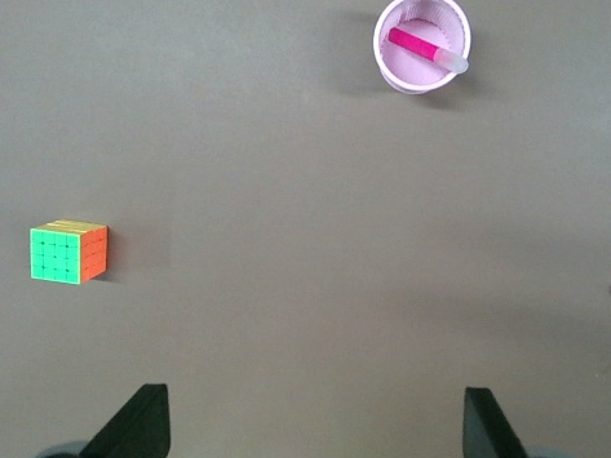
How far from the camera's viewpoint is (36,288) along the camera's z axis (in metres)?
0.677

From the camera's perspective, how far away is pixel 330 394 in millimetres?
647

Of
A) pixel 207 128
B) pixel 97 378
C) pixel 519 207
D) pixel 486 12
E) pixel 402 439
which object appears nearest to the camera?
pixel 486 12

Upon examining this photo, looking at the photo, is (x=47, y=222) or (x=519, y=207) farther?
(x=47, y=222)

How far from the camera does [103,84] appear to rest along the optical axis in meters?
0.611

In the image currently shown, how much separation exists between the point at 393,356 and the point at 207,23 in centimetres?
45.6

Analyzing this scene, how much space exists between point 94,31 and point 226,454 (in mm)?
561

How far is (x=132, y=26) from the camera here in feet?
1.946

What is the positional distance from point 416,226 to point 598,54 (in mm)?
276

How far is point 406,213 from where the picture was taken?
0.588 m

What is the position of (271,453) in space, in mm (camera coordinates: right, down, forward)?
(-44, 302, 677)

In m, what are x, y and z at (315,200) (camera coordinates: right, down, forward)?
(0.013, -0.034, 0.601)

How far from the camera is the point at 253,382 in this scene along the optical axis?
0.660m

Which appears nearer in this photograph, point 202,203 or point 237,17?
point 237,17

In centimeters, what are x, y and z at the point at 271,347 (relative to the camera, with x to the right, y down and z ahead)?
(-4.2, 15.2, 64.6)

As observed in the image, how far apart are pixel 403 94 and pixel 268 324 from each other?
1.070ft

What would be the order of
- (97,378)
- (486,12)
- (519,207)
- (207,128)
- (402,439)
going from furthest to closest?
(97,378) → (402,439) → (207,128) → (519,207) → (486,12)

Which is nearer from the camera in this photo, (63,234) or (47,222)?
(63,234)

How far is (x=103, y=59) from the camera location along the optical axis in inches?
23.84

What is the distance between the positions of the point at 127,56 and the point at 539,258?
0.542 m

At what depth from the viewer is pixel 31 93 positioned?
24.66 inches

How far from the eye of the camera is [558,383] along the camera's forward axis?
0.600 meters

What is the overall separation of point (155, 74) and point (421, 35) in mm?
310
